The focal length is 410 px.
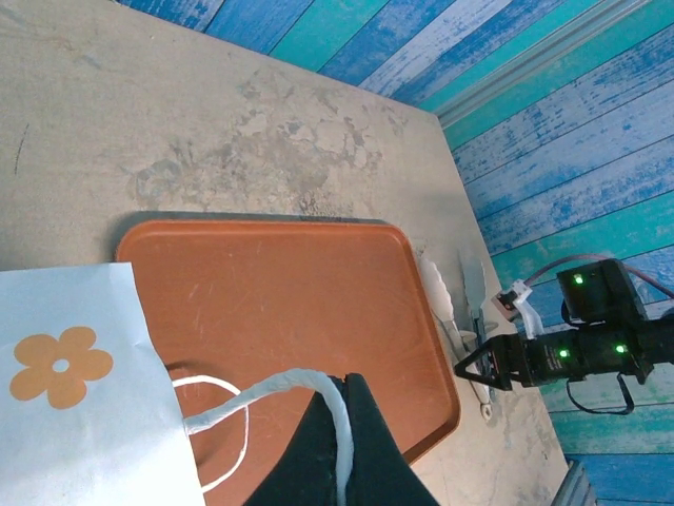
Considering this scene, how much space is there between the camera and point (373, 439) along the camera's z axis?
6.4cm

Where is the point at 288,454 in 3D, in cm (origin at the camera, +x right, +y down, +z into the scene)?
(-0.8, 3.0, 6.1)

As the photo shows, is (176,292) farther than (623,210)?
No

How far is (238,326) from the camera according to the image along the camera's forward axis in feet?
1.143

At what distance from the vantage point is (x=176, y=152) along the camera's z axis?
36.7 cm

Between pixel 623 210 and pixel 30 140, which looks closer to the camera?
pixel 30 140

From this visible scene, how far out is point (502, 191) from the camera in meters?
0.819

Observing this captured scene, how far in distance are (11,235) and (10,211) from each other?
0.017 meters

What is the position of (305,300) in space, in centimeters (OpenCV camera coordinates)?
(-3.3, 4.7, 41.2)

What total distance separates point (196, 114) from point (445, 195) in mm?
473

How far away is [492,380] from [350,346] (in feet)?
0.688

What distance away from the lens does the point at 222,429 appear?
0.309 metres

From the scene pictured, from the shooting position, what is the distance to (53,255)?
27.2 cm

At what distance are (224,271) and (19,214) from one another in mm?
149

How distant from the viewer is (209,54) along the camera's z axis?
0.438m

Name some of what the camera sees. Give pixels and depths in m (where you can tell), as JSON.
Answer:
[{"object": "bag", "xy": [74, 390]}, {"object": "white utensil", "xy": [436, 289], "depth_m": 0.592}]

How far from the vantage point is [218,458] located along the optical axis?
300 millimetres
